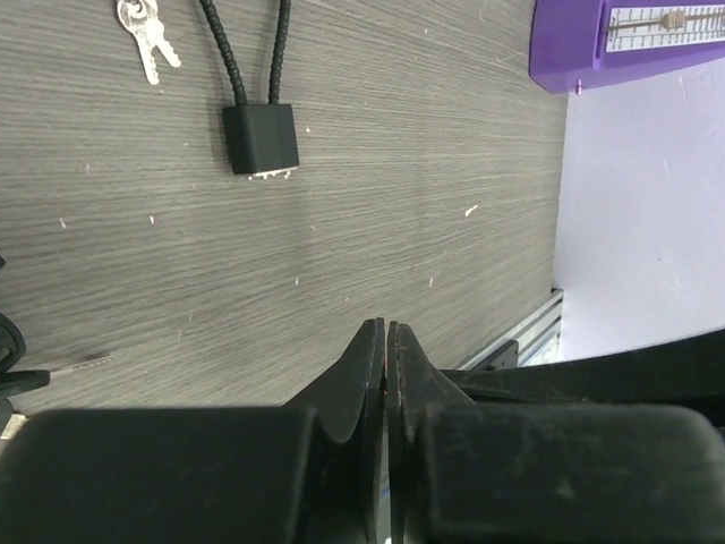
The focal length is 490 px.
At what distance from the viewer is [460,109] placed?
0.417 m

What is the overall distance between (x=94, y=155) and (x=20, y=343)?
74mm

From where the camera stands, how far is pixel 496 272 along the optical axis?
1.750 feet

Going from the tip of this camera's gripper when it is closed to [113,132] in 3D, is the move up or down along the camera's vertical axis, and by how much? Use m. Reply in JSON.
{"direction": "up", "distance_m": 0.074}

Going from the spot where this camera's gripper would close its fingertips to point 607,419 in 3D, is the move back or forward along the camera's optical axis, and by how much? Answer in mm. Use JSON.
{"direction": "back", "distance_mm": 117}

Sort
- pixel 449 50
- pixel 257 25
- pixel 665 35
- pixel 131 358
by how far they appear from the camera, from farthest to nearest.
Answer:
pixel 665 35, pixel 449 50, pixel 257 25, pixel 131 358

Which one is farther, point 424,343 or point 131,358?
point 424,343

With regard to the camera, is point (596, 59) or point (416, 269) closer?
point (416, 269)

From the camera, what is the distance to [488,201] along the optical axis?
489 millimetres

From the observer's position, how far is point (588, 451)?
0.102 ft

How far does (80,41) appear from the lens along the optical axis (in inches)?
7.27

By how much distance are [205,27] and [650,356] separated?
22.4 centimetres

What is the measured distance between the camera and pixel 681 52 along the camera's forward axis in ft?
1.511

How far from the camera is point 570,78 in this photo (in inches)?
20.94

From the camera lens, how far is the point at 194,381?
0.245 metres

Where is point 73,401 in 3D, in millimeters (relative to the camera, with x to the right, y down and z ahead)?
(-115, 52, 201)

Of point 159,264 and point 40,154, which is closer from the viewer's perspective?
point 40,154

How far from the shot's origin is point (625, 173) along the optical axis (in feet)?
2.162

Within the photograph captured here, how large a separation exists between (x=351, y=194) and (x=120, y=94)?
15.1 centimetres

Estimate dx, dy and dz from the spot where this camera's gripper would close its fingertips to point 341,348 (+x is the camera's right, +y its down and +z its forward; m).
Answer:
(-0.020, 0.033, 0.184)

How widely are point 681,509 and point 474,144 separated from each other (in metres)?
0.446

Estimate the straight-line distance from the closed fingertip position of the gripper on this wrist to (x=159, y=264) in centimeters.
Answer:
12.2

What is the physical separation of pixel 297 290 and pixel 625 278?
581 mm

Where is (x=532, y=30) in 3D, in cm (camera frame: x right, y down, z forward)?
(18.5, -26.2, 51.5)

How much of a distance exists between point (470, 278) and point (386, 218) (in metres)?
0.164

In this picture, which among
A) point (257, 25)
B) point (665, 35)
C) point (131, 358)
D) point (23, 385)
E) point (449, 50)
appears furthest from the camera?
point (665, 35)

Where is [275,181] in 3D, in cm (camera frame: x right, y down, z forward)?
(-4.6, -4.9, 26.7)
